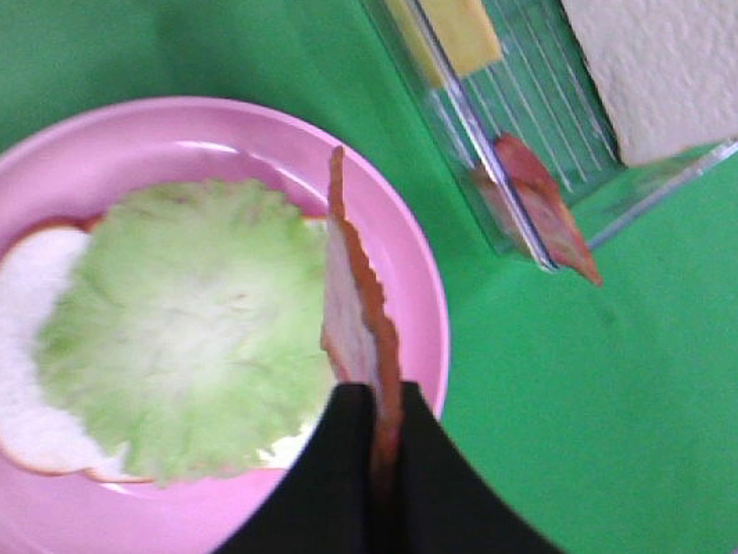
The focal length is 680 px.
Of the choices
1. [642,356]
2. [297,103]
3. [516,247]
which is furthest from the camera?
[642,356]

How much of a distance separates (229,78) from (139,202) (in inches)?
2.91

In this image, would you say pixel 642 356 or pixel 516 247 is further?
pixel 642 356

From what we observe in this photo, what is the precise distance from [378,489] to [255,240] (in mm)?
187

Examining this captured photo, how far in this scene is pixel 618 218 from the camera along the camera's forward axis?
0.311 metres

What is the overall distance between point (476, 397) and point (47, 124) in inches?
8.87

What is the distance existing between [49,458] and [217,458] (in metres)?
0.059

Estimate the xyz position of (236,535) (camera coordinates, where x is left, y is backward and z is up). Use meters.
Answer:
(0.014, -0.075, -0.028)

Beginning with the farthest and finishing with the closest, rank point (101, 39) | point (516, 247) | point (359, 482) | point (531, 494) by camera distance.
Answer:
1. point (531, 494)
2. point (516, 247)
3. point (101, 39)
4. point (359, 482)

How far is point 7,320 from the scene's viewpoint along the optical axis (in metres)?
0.245

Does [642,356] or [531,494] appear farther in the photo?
[642,356]

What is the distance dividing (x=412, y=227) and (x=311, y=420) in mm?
90

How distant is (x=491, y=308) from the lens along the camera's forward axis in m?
0.339

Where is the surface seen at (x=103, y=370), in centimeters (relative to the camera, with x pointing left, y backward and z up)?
(9.7, -25.4, -3.4)

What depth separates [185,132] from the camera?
0.269 meters

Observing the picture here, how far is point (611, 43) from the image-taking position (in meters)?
0.327

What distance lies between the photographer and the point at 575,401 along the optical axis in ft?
1.172

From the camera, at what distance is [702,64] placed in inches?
11.65

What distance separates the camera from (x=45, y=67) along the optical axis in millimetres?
271

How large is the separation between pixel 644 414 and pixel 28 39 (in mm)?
344

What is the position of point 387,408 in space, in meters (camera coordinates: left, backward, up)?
(-0.003, -0.103, -0.020)

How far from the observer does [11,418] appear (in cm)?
24.5

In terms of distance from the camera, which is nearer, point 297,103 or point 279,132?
point 279,132
